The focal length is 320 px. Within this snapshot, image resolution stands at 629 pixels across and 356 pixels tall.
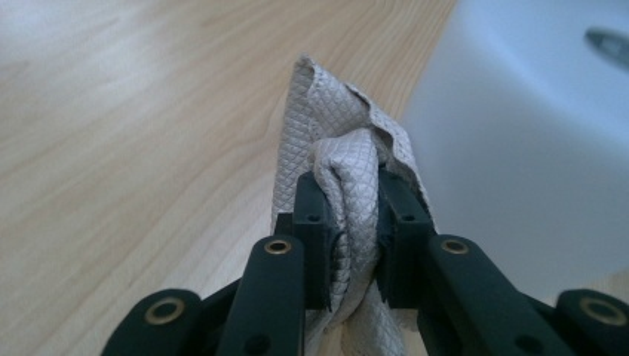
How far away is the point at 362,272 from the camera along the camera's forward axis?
83 mm

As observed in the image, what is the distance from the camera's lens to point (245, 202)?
174mm

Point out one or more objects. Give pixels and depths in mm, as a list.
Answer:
- grey cloth (349, 184): 85 mm

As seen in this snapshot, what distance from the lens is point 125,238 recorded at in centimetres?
15.3

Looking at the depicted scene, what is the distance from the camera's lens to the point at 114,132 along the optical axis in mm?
187

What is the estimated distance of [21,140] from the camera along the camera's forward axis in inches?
6.92

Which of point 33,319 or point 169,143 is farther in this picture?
point 169,143

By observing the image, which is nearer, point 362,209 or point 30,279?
point 362,209

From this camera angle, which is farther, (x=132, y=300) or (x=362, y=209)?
(x=132, y=300)

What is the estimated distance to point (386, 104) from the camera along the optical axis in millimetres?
236

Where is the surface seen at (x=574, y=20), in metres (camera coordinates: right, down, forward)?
(0.067, -0.041, 0.083)

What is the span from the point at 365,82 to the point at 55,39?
0.225 meters

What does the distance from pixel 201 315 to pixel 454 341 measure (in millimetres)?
49

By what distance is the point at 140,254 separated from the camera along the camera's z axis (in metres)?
0.150

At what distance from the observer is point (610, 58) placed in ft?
0.246

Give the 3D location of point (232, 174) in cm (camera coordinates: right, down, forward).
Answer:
(-4.7, -0.2, 18.3)

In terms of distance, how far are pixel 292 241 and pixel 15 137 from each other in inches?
7.67

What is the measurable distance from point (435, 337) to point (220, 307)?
0.045 m
